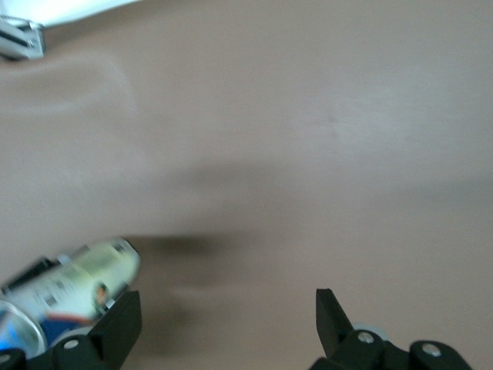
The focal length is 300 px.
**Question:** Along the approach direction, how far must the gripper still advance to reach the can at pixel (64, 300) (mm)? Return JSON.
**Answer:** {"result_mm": 125}

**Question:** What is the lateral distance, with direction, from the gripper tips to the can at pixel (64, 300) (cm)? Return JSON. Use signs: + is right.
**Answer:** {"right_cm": -17.1}

